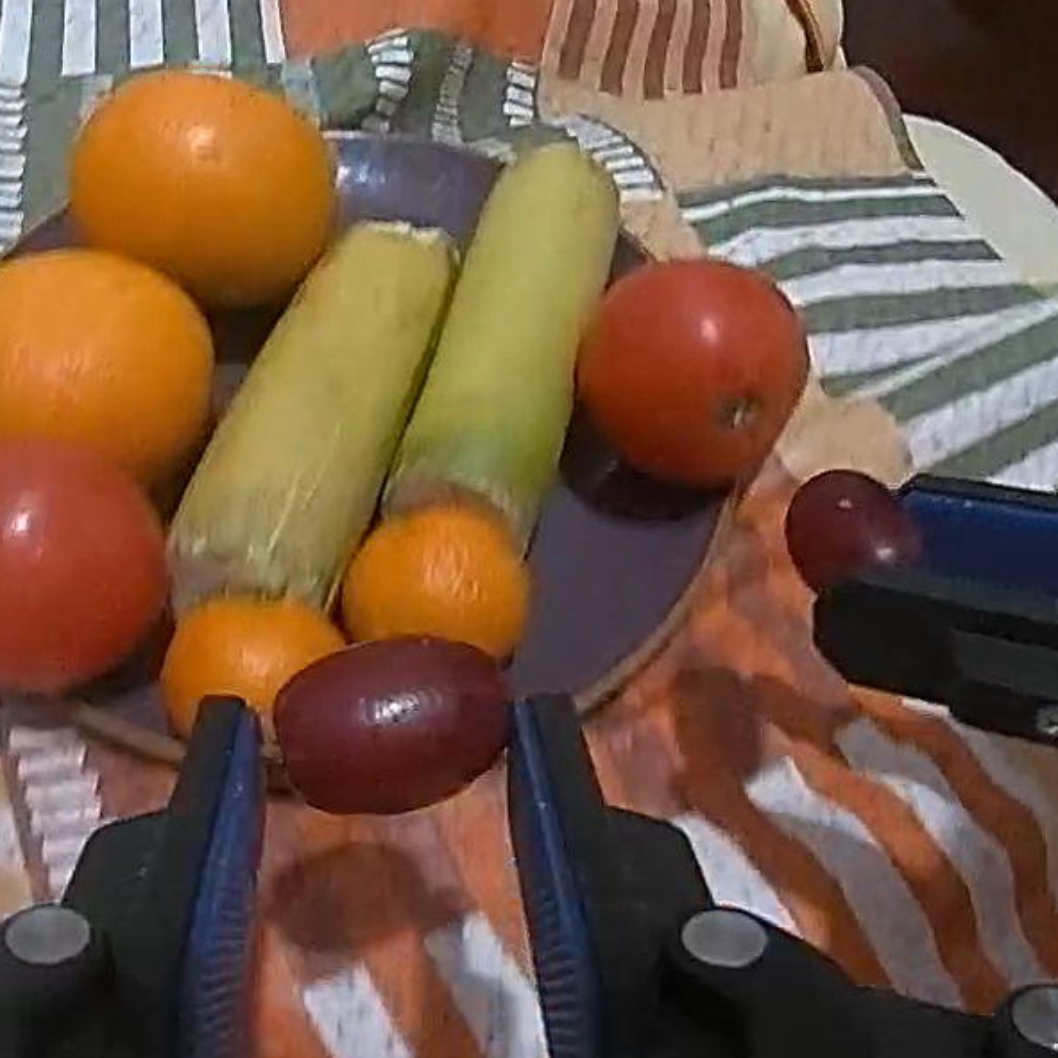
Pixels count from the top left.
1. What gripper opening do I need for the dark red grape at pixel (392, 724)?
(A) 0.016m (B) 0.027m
(B) 0.027m
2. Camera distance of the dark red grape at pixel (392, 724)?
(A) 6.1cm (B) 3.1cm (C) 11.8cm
(C) 11.8cm
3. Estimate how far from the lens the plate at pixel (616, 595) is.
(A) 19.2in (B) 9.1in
(B) 9.1in
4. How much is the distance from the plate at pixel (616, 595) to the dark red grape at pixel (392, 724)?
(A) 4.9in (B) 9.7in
(A) 4.9in
